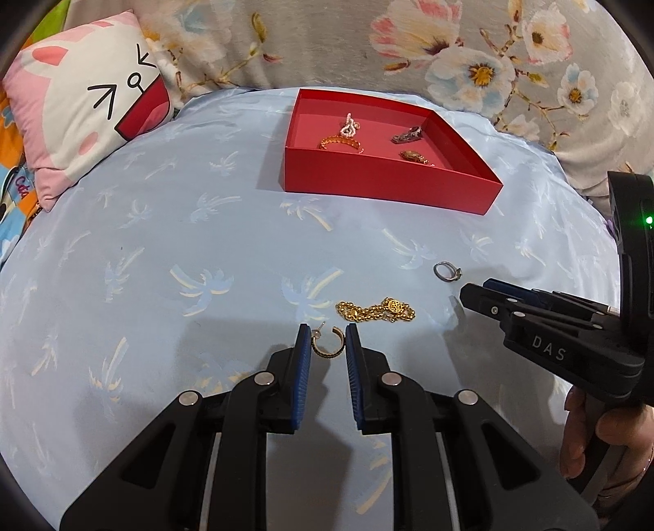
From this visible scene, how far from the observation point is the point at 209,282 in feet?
0.537

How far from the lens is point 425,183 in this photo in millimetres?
229

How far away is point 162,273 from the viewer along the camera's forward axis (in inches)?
6.37

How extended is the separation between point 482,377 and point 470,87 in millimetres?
593

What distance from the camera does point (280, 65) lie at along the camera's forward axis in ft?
1.290

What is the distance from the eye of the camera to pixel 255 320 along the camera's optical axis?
0.151m

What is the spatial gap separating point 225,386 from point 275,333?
4.5cm

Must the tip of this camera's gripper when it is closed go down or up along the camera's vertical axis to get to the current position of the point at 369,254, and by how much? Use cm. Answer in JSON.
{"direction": "up", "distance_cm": 4.3}

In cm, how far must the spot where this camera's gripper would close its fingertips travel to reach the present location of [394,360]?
5.1

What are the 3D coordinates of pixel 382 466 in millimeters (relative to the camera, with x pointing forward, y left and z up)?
(103, -30, -110)

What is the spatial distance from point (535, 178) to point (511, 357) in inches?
16.51

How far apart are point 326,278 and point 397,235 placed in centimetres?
8.2

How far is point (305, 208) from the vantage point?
225 mm

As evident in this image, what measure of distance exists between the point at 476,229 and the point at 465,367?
0.538 ft

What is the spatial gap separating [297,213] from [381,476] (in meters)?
0.210

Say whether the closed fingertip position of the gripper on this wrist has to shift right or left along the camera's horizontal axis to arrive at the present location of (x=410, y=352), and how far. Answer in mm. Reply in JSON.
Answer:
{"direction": "right", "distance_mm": 54}

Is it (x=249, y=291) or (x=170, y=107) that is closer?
(x=249, y=291)

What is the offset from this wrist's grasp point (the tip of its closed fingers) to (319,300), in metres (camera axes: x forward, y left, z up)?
(0.036, 0.005, 0.011)

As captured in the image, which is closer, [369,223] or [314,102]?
[369,223]

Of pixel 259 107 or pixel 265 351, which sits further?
pixel 259 107

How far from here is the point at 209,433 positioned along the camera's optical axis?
5.8 centimetres

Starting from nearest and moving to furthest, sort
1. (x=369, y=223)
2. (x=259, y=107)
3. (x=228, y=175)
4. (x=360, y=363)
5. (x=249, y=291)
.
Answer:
(x=360, y=363), (x=249, y=291), (x=369, y=223), (x=228, y=175), (x=259, y=107)

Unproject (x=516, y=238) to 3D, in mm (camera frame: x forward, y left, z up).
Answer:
(247, -236, 33)

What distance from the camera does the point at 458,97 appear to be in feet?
1.416

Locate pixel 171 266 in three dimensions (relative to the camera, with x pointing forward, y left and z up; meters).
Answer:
(0.167, 0.120, -0.001)

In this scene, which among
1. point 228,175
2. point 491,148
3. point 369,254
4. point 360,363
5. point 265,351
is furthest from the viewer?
point 491,148

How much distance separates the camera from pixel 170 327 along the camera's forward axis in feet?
0.451
